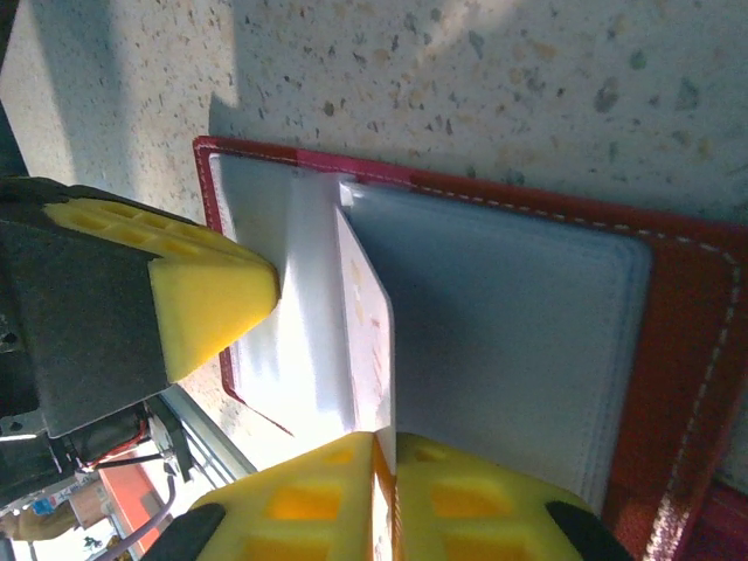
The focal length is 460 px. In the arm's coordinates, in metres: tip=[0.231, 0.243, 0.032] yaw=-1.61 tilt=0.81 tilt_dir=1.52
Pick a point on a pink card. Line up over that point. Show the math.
Pink card: at (365, 316)
Spot straight below the gripper: (442, 410)
Offset right in the picture ≈ -0.014 m
Offset up in the picture ≈ 0.023 m
Picture right, in the arm's axes = (cos(yaw), sin(yaw)) = (cos(-1.61), sin(-1.61)) = (-0.039, -0.999)
Picture up, in the arm's axes = (-sin(yaw), cos(yaw)) = (0.999, -0.039)
Move = offset right × picture right + offset up × picture up = -0.014 × (-0.039, -0.999) + 0.023 × (0.999, -0.039) = (0.024, 0.013) m
Target = tip + move = (0.231, 0.243) + (0.024, 0.013) = (0.255, 0.256) m
Distance to move = √(0.024² + 0.013²) = 0.027 m
Lined up already (within 0.02 m)? 0.027 ≥ 0.02, so no
